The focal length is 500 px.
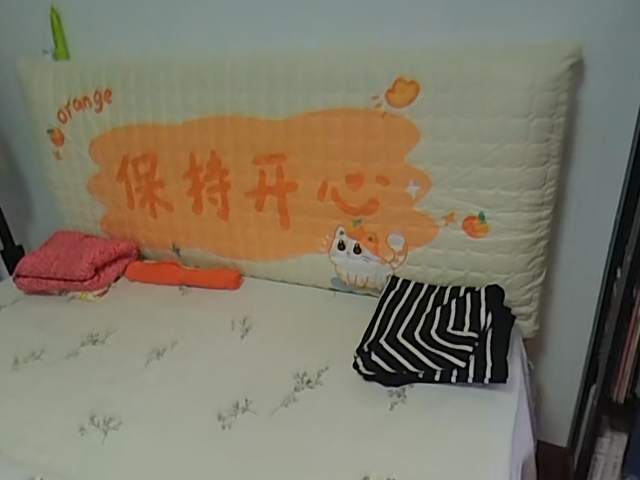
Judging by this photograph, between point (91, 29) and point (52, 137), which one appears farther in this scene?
point (52, 137)

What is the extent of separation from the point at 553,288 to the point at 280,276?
2.263 feet

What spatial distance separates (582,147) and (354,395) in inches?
28.94

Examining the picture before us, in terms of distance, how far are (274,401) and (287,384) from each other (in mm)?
59

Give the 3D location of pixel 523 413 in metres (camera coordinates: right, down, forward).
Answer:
(0.406, 0.345, 0.999)

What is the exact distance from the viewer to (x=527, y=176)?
1.01 m

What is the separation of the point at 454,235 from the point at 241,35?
653 mm

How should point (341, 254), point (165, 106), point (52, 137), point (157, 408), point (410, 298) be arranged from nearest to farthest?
1. point (157, 408)
2. point (410, 298)
3. point (341, 254)
4. point (165, 106)
5. point (52, 137)

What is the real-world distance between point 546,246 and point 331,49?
62.7 cm

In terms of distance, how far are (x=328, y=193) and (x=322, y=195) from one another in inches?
0.81

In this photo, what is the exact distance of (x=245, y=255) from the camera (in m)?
1.42

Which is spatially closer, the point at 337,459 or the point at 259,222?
the point at 337,459

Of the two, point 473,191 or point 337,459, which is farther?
point 473,191

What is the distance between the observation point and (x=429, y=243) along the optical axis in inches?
45.60

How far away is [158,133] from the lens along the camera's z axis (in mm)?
1358

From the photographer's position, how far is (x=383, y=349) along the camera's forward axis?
3.281ft

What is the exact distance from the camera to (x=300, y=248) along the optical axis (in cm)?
133.4

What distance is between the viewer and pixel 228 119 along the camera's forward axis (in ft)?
4.11

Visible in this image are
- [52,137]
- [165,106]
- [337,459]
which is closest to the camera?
[337,459]

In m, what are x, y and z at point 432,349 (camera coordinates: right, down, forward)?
(0.222, 0.217, 0.993)

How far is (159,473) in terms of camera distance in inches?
33.74

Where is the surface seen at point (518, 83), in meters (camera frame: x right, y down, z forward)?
(0.356, -0.280, 0.897)

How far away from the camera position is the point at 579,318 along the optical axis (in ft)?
4.12
